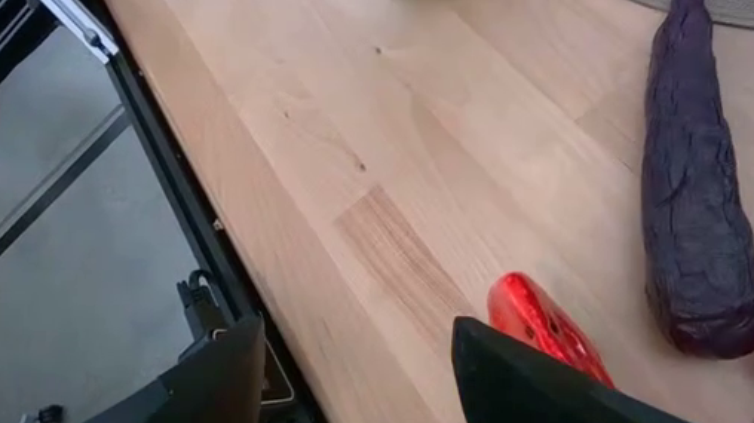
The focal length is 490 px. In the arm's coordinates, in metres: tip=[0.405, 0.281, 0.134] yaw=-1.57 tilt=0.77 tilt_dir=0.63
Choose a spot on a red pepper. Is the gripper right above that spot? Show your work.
Red pepper: at (527, 316)
Going straight down, the gripper lands at: (491, 355)
Offset right in the picture: about 0.024 m
Offset up in the picture: about 0.011 m
Picture right, in the arm's axes = (cos(yaw), sin(yaw)) = (cos(-1.57), sin(-1.57)) = (0.001, -1.000)
Picture up, in the arm's axes = (-sin(yaw), cos(yaw)) = (1.000, 0.001)
Move = offset right * picture right + offset up * picture up = 0.024 * (0.001, -1.000) + 0.011 * (1.000, 0.001) = (0.011, -0.024) m
New position = tip + move = (0.405, 0.281) + (0.011, -0.024) = (0.416, 0.257) m
Length of the move = sqrt(0.011^2 + (-0.024)^2) = 0.026 m
Lined up (within 0.02 m)? 0.026 >= 0.02, so no
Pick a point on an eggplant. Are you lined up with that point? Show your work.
Eggplant: at (702, 272)
Going straight down, the gripper lands at: (491, 355)
Offset right in the picture: about 0.081 m
Offset up in the picture: about 0.027 m
Picture right, in the arm's axes = (cos(yaw), sin(yaw)) = (cos(-1.57), sin(-1.57)) = (0.001, -1.000)
Picture up, in the arm's axes = (-sin(yaw), cos(yaw)) = (1.000, 0.001)
Move = offset right * picture right + offset up * picture up = 0.081 * (0.001, -1.000) + 0.027 * (1.000, 0.001) = (0.027, -0.081) m
New position = tip + move = (0.405, 0.281) + (0.027, -0.081) = (0.432, 0.200) m
Length of the move = sqrt(0.027^2 + (-0.081)^2) = 0.085 m
Lined up (within 0.02 m)? 0.085 >= 0.02, so no
